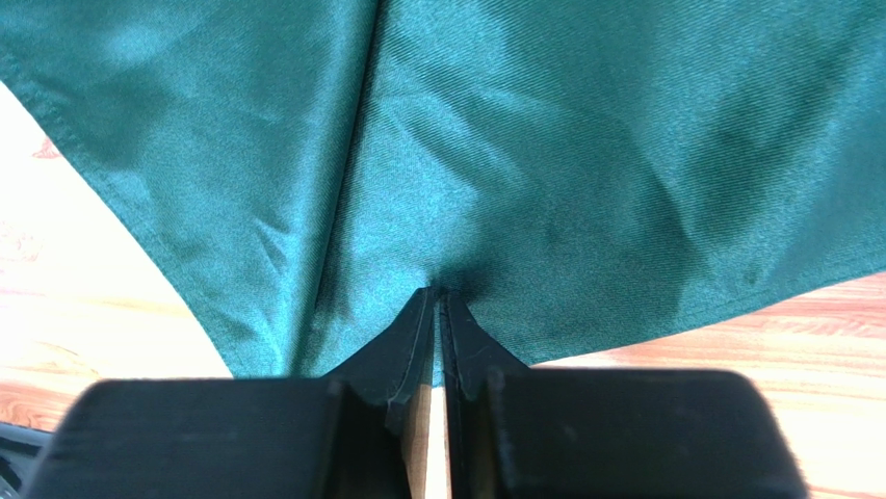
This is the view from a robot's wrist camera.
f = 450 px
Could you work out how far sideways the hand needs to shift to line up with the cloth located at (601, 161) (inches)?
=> 1.7 inches right
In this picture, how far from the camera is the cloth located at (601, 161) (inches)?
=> Approx. 4.4 inches
